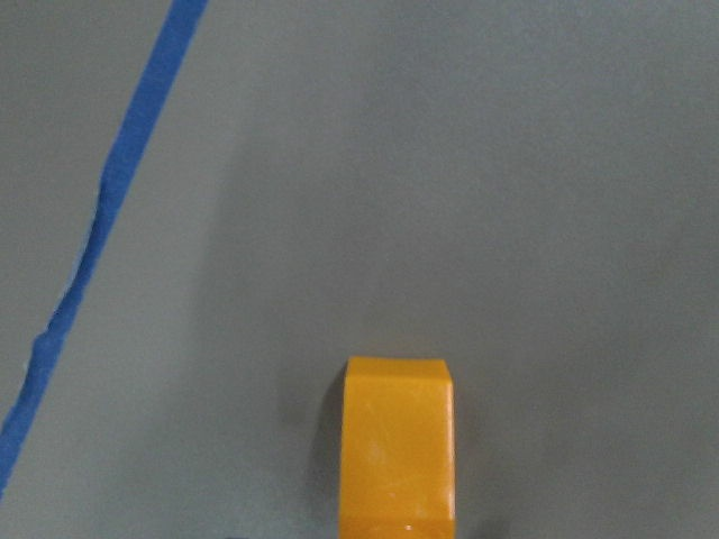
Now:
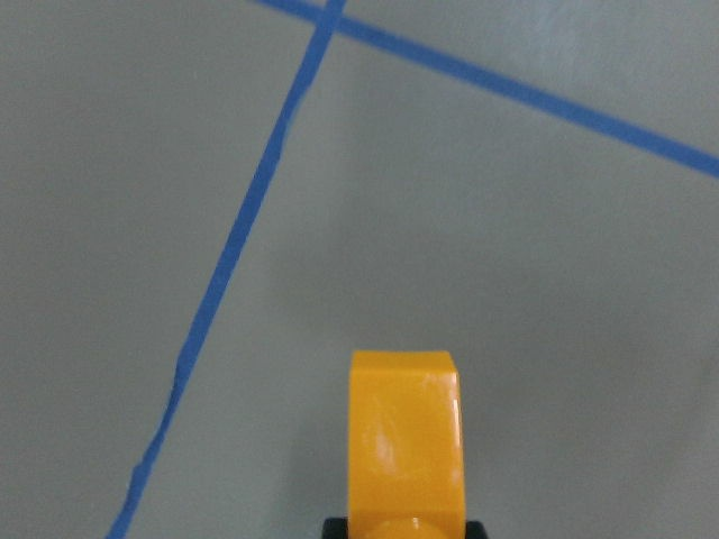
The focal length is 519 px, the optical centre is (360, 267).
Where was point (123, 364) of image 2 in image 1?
[11, 176]
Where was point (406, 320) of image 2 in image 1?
[490, 126]
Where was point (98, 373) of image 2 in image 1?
out of view
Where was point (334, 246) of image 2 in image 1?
out of view
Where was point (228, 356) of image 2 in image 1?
[187, 172]
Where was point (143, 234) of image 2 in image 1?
out of view
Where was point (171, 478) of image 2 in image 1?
[97, 361]
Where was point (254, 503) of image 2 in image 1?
[227, 404]
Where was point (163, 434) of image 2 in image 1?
[82, 292]
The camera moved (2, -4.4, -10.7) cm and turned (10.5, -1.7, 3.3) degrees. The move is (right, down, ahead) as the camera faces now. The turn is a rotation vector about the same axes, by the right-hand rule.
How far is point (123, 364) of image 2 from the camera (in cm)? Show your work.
In image 1: (11, 176)
Lens distortion: small
With the camera's turn undone = (11, 176) rotated by (-10.5, 1.7, -3.3) degrees = (35, 292)
Parallax in x = 35 − 123 = -88 px
Pixels from centre = 35 − 360 = -325 px
Depth = (focal length × move right − pixels from centre × move ahead) / parallax = (519 × 2 − (-325) × (-10.7)) / (-88) = (1038 − 3477.5) / (-88) = -2439.5 / (-88) = 27.7 cm
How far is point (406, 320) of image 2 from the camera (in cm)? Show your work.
In image 1: (490, 126)
Lens distortion: small
With the camera's turn undone = (490, 126) rotated by (-10.5, 1.7, -3.3) degrees = (496, 216)
Parallax in y = 216 − 320 = -104 px
Pixels from centre = 216 − 267 = -51 px
Depth = (focal length × move down − pixels from centre × move ahead) / parallax = (519 × (-4.4) − (-51) × (-10.7)) / (-104) = (-2283.6 − 545.7) / (-104) = -2829.3 / (-104) = 27.2 cm
